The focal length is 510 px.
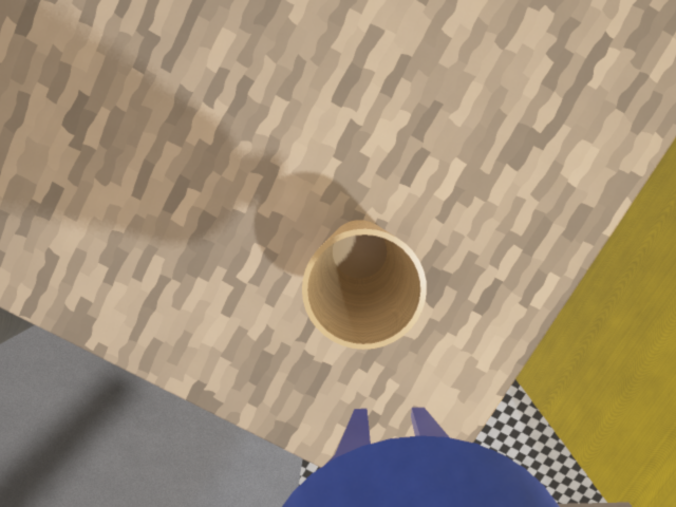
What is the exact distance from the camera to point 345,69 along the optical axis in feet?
1.18

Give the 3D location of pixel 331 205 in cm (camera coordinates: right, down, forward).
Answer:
(-0.5, -3.6, 37.9)

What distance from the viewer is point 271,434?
1.365 feet

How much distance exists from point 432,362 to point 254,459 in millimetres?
660

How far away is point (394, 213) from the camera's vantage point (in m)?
0.38

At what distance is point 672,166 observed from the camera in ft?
3.17

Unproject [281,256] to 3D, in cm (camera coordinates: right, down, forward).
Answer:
(-4.3, 0.2, 38.7)

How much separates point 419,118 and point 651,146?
169mm

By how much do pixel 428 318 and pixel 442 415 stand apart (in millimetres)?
83

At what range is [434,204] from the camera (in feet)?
1.24

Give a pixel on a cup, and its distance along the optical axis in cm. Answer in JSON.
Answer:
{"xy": [363, 286], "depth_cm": 36.7}

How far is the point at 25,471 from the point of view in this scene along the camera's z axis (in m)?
0.69

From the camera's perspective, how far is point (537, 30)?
0.35 metres

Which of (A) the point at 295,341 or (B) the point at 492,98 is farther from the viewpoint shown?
(A) the point at 295,341

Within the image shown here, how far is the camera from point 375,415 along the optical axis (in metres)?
0.41

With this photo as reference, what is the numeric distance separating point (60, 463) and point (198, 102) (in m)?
0.61
